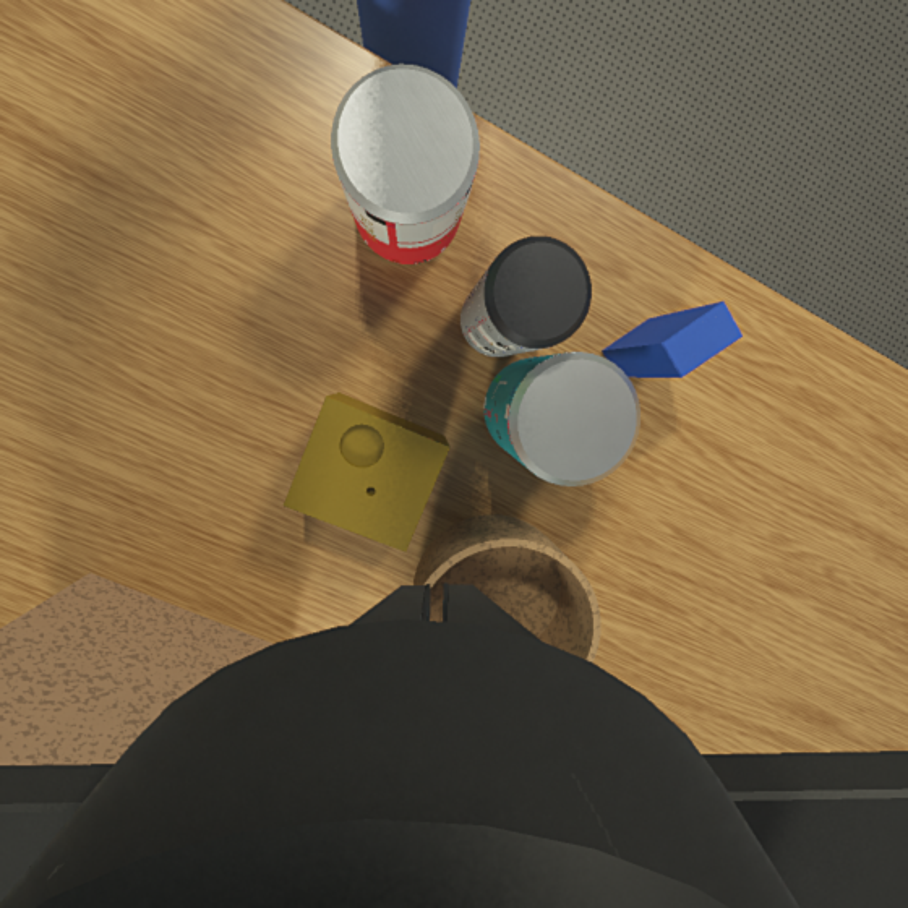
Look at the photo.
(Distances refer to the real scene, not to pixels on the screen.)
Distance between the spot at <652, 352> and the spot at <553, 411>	3.2 inches
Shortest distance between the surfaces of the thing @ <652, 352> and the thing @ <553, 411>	1.1 inches
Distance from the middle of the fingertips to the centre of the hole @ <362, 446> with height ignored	1.4 inches
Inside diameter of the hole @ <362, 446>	1.1 inches
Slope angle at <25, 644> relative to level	90 deg
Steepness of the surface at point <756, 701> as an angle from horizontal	0 deg
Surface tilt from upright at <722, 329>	90 deg
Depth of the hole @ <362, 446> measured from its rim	0.2 inches
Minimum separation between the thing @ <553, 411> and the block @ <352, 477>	1.2 inches
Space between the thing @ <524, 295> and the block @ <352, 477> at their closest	2.6 inches
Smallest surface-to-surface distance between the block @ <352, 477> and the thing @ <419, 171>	3.9 inches
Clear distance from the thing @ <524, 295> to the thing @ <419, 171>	1.3 inches
